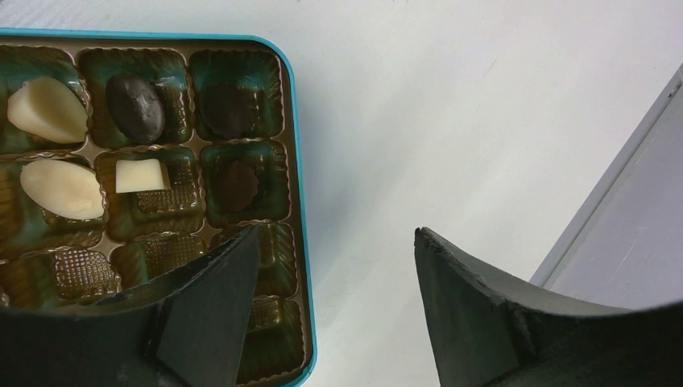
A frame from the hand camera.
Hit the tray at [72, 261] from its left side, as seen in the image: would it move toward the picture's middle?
Yes.

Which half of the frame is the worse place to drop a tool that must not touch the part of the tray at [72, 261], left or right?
Left.

